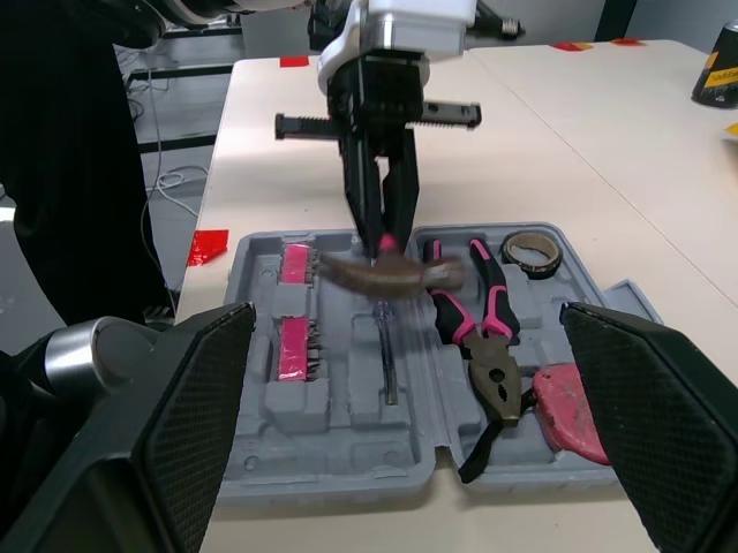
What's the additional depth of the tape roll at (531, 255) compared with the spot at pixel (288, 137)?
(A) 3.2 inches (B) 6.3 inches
(A)

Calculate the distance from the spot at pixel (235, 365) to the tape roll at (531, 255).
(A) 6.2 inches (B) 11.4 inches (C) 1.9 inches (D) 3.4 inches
(B)

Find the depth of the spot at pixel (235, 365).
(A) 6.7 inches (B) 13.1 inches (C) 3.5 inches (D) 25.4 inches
(C)

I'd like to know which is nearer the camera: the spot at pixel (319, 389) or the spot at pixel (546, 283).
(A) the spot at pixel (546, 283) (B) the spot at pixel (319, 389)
(B)

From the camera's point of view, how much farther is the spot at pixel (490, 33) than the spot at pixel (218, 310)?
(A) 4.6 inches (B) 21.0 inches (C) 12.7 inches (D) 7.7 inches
(A)

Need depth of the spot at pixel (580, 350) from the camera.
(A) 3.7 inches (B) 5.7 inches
(A)

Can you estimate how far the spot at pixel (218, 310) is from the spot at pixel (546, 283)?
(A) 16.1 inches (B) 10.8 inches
(B)

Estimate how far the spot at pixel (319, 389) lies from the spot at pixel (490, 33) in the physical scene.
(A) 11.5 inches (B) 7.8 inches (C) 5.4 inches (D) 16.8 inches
(B)

